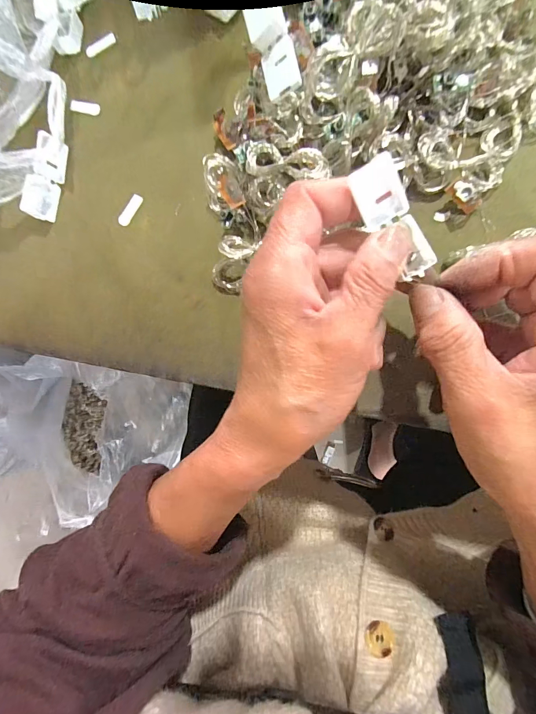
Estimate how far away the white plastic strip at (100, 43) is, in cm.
25.4
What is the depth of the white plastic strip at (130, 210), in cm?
24.1
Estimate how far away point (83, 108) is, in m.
0.249
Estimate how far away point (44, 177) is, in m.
0.239
